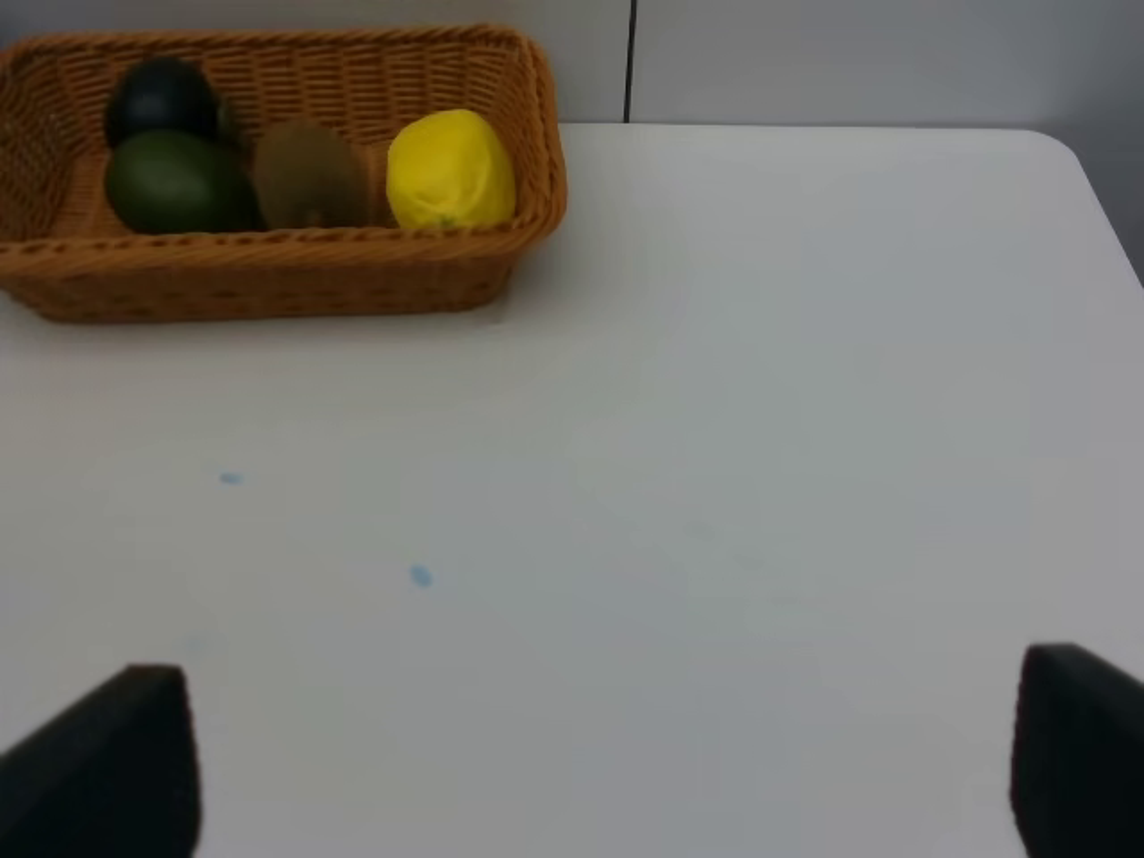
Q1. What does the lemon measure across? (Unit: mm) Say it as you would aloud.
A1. fifty-five millimetres

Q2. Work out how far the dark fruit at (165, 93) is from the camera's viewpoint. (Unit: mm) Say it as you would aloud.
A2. four hundred ninety-eight millimetres

